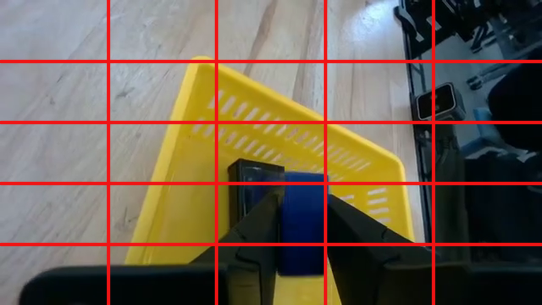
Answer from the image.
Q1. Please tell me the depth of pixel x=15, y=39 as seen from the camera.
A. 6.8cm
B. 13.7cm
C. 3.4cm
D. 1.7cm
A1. B

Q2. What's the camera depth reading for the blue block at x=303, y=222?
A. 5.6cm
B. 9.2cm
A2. B

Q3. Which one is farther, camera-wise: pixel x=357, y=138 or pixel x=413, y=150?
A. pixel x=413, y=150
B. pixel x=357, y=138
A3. A

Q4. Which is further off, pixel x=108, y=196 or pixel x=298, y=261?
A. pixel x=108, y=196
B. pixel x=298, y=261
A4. A

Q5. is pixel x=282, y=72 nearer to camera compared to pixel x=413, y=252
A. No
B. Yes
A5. A

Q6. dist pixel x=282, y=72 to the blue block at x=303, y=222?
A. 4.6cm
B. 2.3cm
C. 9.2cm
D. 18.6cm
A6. D

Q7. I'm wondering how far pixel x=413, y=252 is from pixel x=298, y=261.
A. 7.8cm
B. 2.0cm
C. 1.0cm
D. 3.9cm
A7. D

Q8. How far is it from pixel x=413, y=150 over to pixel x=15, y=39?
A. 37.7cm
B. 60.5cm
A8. A

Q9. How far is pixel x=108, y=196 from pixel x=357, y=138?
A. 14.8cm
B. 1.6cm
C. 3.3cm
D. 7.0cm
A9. A

